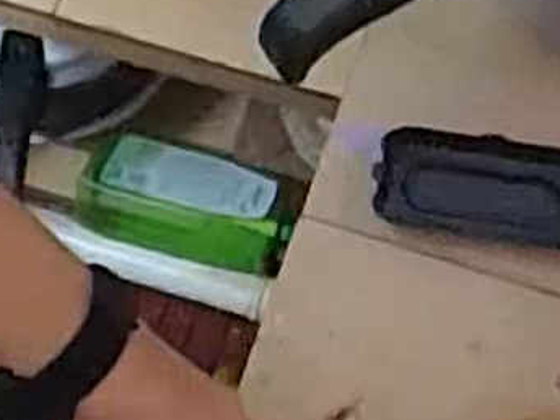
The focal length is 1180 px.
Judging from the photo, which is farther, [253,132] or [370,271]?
[253,132]

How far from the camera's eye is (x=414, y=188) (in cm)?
60.5

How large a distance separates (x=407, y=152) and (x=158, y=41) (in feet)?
0.76

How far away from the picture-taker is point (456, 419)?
0.58m

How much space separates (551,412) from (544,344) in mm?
34

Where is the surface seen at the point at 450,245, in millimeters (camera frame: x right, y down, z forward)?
(87, 18, 604)

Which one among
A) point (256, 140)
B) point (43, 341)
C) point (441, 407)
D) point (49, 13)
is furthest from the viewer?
point (256, 140)

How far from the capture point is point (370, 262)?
60.8 centimetres

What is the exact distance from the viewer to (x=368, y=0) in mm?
484

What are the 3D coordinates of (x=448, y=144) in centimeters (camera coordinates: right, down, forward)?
(8.6, -3.4, 59.9)

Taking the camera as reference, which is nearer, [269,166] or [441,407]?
[441,407]

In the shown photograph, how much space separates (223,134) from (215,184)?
0.06m

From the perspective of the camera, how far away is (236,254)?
129.2 cm

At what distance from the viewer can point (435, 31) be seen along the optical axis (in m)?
0.64

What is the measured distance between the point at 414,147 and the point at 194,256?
71.5cm

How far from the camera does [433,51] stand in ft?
2.09

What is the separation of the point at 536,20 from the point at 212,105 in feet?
2.40

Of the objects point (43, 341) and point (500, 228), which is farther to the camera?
point (500, 228)

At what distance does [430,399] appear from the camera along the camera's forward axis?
58.9 cm

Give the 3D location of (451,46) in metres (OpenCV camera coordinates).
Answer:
(0.093, -0.089, 0.637)

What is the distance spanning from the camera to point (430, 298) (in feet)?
1.97

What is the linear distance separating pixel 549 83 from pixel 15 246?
12.75 inches

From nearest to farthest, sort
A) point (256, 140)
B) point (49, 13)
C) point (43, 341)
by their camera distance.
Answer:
point (43, 341) → point (49, 13) → point (256, 140)
